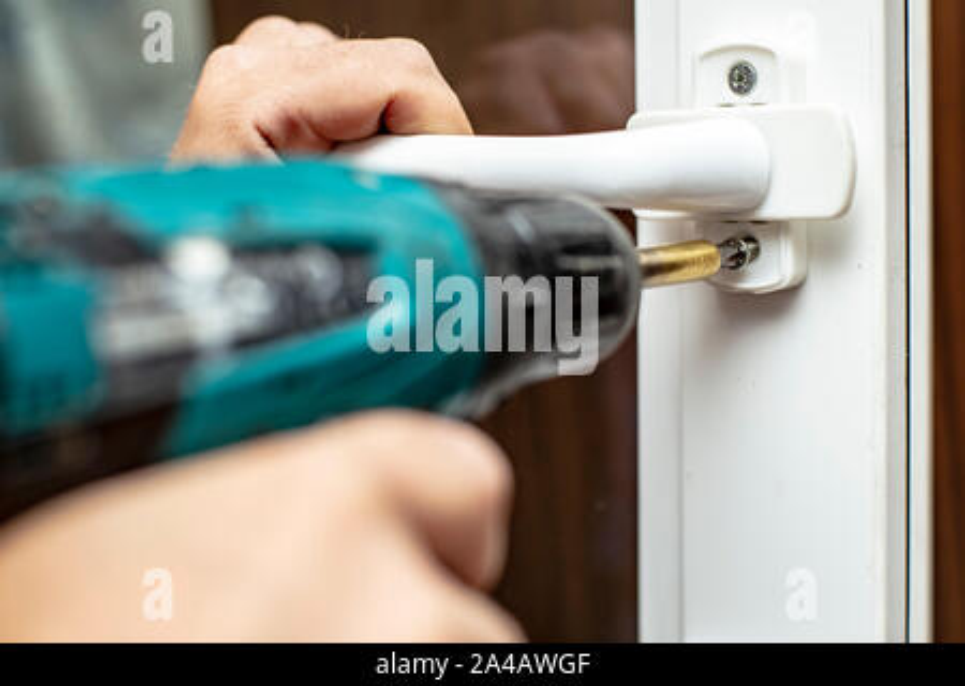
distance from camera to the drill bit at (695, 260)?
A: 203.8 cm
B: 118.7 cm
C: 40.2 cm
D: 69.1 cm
C: 40.2 cm
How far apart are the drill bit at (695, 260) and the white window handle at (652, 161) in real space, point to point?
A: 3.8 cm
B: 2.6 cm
B: 2.6 cm
